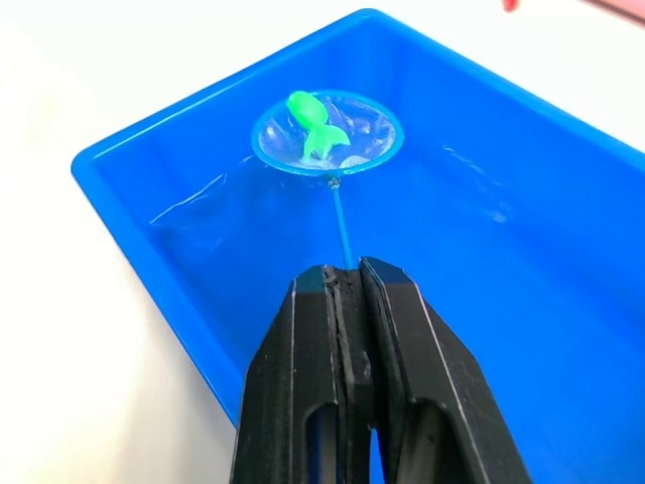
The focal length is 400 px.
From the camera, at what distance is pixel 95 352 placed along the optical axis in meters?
0.211

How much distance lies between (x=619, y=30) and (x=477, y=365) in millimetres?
447

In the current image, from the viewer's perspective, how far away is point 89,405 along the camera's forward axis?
19.7 cm

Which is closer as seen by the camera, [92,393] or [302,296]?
[302,296]

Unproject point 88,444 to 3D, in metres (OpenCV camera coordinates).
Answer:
(-0.112, 0.099, 0.187)

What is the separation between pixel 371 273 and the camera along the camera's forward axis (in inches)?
3.05

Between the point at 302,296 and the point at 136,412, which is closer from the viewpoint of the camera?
the point at 302,296

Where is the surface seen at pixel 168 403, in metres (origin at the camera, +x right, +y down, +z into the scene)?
(-0.076, 0.082, 0.195)

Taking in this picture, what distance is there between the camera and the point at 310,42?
0.214m

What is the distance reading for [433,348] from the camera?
6.1 cm

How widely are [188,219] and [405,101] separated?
14.8cm

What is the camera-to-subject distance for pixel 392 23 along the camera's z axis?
0.723 ft

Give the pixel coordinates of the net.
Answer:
(327, 133)

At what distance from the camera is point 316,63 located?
0.728 ft

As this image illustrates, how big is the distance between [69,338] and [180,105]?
141mm

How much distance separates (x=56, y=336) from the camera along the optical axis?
0.712 ft

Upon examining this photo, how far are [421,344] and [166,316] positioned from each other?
106 millimetres

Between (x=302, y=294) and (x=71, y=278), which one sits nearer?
(x=302, y=294)
